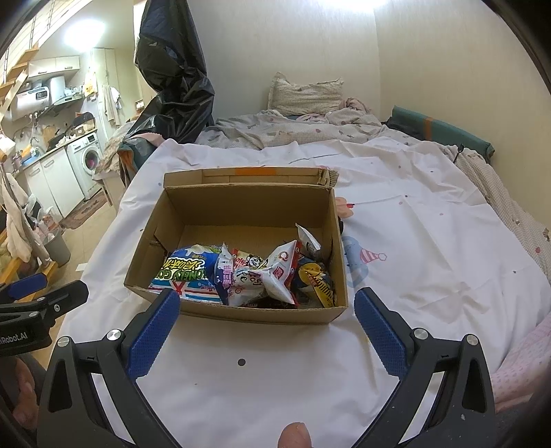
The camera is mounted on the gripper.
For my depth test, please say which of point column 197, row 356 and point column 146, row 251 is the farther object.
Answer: Point column 146, row 251
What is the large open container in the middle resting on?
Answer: A bed with a white sheet
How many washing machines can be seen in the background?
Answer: One
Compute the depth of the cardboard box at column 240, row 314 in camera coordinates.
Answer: ~23.6 cm
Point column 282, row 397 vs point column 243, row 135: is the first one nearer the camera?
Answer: Yes
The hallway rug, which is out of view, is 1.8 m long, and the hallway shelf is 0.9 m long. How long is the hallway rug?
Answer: 1.8 m
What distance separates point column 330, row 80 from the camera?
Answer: ~136.5 cm
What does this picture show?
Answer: An open cardboard box holding a few colourful plastic packages sits on a white-covered bed, with black gripper fingers in the foreground and a laundry area behind on the left.
